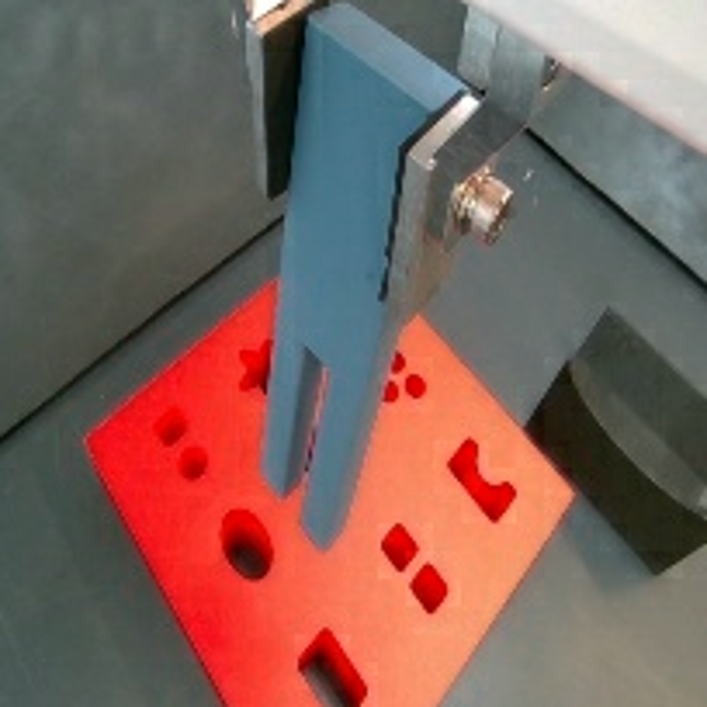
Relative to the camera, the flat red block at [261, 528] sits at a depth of 32.7 cm.
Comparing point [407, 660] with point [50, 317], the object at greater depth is point [50, 317].
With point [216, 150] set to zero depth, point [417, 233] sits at -33.5 cm.
